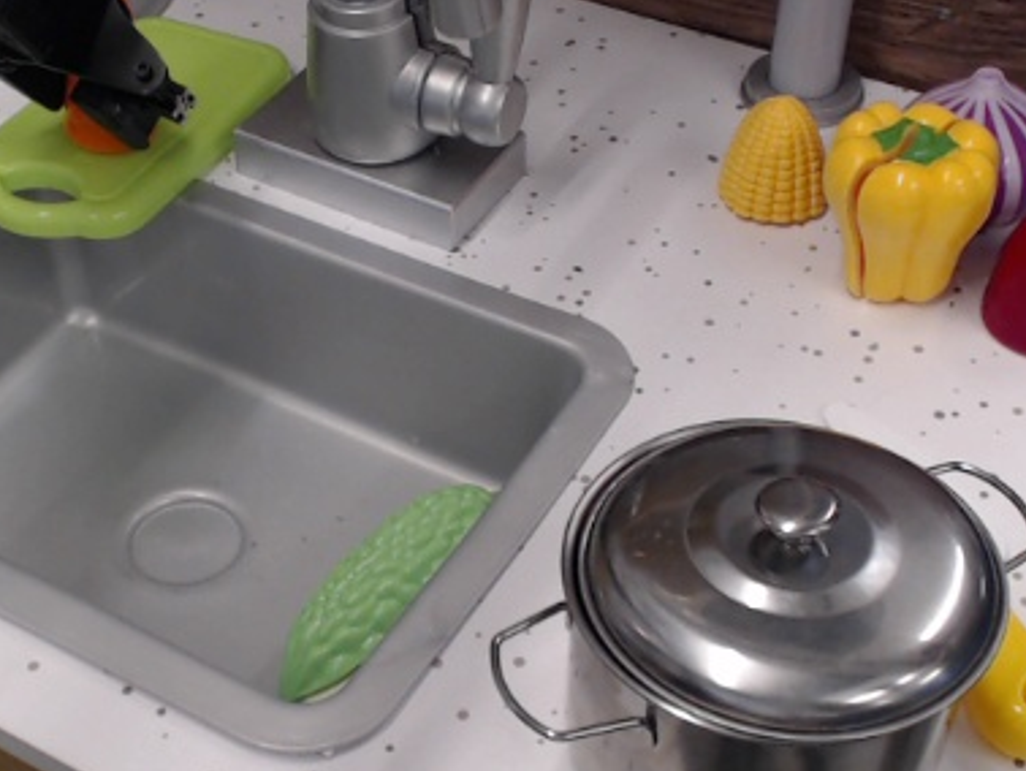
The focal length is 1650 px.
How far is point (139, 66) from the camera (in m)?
0.503
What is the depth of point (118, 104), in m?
0.521
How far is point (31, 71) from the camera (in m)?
0.561
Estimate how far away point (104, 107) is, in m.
0.520
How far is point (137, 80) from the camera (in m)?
0.503
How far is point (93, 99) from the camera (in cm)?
52.1
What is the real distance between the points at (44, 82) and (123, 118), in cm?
6.0
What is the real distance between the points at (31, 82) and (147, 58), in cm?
8.0
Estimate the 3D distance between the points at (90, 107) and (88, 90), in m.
0.008
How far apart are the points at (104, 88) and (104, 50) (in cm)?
1.6
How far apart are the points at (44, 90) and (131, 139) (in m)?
0.053
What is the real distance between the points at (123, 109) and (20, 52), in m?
0.037
